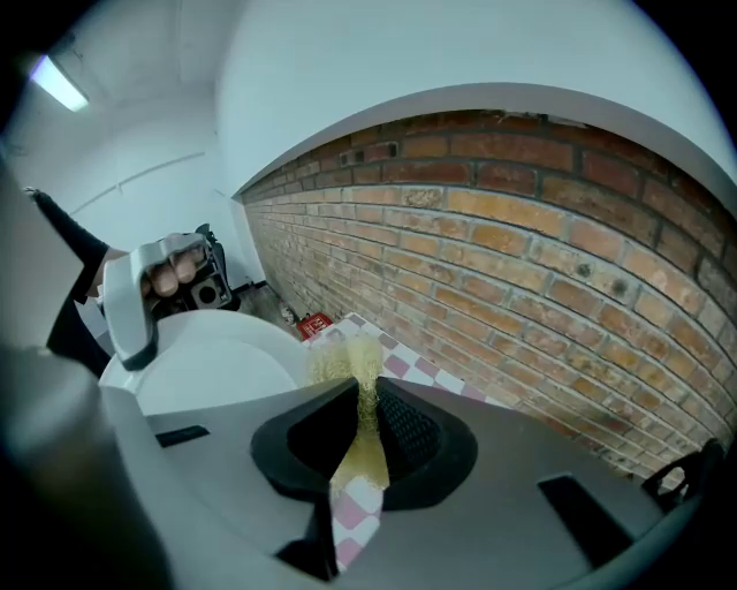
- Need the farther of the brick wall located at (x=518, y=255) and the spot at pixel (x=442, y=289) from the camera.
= spot at pixel (x=442, y=289)
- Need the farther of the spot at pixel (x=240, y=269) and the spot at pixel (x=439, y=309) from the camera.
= spot at pixel (x=240, y=269)
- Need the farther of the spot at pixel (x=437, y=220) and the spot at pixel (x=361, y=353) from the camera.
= spot at pixel (x=437, y=220)
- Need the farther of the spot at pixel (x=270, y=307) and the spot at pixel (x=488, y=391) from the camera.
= spot at pixel (x=270, y=307)
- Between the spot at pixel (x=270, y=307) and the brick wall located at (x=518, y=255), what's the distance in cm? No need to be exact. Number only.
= 253
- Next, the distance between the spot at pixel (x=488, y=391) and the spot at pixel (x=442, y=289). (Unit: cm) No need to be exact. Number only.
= 36
